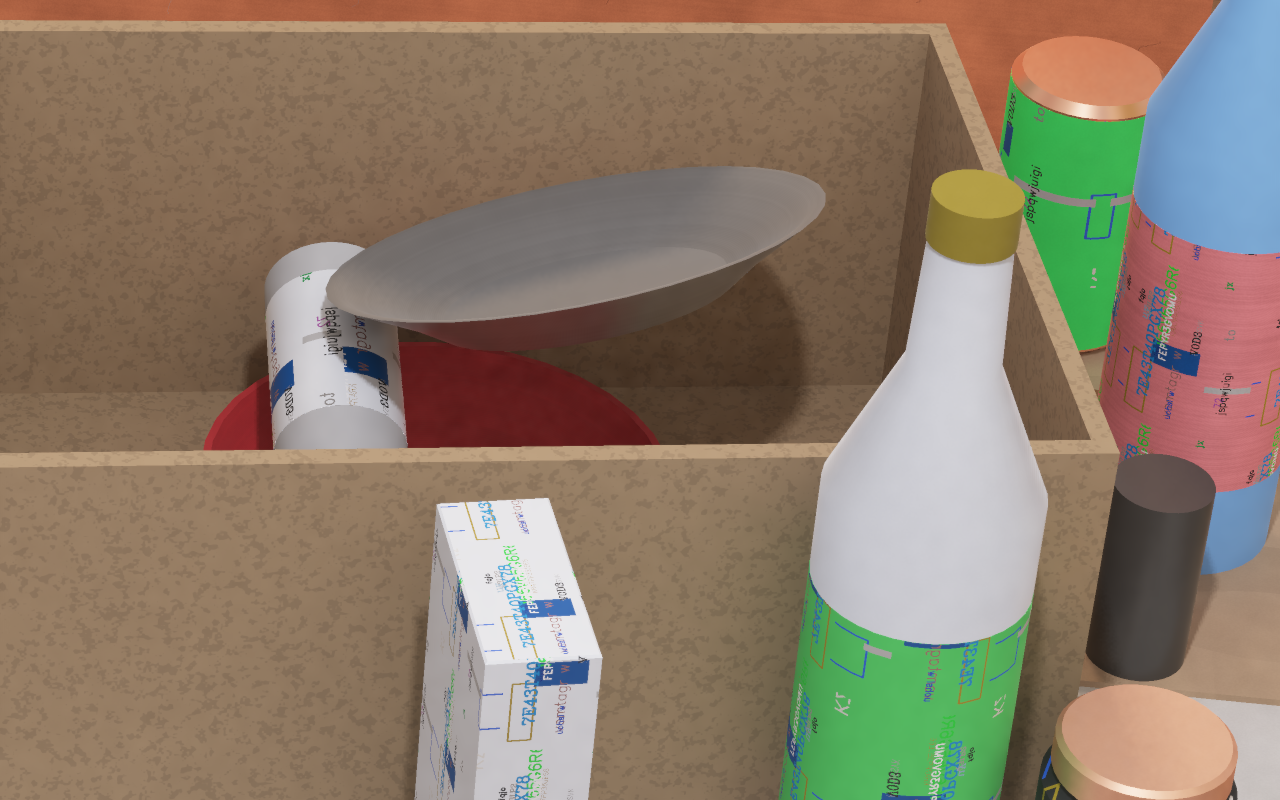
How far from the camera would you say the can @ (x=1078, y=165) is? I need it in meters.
1.9 m
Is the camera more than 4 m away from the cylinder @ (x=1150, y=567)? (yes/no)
No
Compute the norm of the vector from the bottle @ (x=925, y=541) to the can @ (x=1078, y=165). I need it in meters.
0.4 m
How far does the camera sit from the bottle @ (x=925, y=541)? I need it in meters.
1.5 m
